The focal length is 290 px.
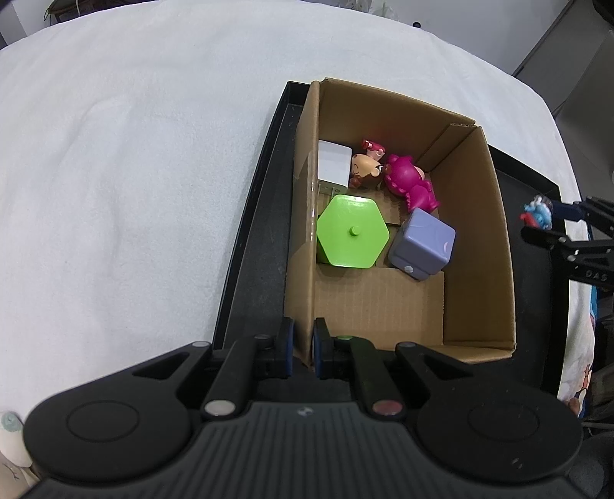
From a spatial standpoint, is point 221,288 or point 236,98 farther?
point 236,98

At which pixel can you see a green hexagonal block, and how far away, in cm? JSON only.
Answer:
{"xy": [351, 234], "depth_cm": 20.2}

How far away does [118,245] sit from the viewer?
0.227 metres

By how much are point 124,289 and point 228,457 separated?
22.6cm

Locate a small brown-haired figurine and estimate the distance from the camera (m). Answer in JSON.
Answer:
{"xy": [365, 171], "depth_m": 0.239}

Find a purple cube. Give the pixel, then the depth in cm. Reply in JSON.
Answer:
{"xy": [422, 243], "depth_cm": 21.1}

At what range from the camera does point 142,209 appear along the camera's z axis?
23.9 cm

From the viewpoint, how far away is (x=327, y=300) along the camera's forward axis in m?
0.233

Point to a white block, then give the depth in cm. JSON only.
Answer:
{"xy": [334, 161], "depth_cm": 24.3}

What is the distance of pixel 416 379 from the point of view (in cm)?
7.4

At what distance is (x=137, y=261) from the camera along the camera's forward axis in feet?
0.740

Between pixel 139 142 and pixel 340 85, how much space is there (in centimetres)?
22.4

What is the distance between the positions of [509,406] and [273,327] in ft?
0.637

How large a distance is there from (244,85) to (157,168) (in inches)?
5.96

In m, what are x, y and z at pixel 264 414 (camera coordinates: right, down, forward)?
(-0.010, 0.036, 0.059)

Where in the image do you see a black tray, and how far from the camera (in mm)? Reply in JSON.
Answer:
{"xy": [253, 215], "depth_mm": 251}

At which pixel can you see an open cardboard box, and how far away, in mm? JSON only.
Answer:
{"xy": [495, 245], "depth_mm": 182}

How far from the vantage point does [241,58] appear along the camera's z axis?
32.3 centimetres

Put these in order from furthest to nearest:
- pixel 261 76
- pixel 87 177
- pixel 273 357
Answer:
pixel 261 76 → pixel 87 177 → pixel 273 357

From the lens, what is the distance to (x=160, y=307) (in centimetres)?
21.9

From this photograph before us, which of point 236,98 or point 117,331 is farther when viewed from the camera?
point 236,98

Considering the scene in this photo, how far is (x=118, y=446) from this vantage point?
0.041 metres

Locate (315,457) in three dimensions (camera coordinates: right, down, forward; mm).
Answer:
(2, 39, 46)
